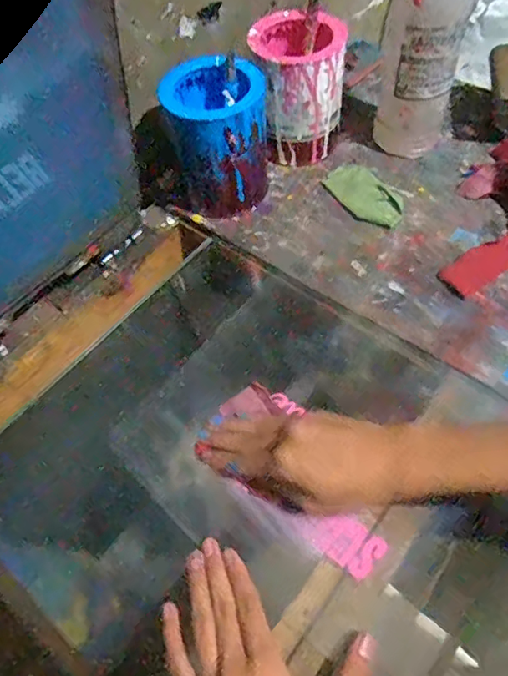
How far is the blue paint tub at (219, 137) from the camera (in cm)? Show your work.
Edges: (212, 54), (214, 219)
Actual size ≈ 18.9 cm
Size in pixels = sqrt((214 - 212)^2 + (219 - 54)^2) = 165 px
Focal length ≈ 530 px
Depth = focal length * actual size / size in pixels = 530 * 18.9 / 165 = 60.7 cm
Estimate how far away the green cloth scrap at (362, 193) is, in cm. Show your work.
Edges: (332, 170), (398, 223)
Actual size ≈ 10.2 cm
Size in pixels = sqrt((398 - 332)^2 + (223 - 170)^2) = 85 px
Depth = focal length * actual size / size in pixels = 530 * 10.2 / 85 = 63.6 cm
